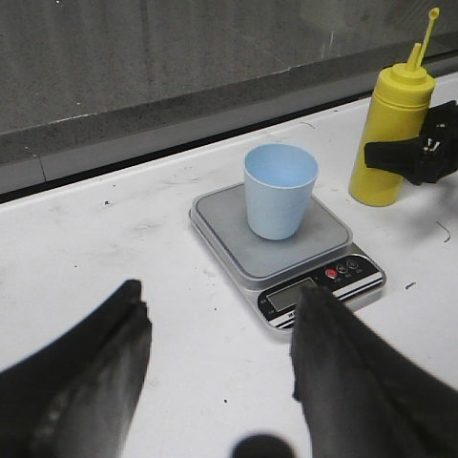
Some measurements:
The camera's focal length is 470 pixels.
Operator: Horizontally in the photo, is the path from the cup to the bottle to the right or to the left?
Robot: right
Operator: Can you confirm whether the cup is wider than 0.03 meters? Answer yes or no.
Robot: Yes
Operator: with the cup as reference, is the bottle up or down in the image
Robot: up
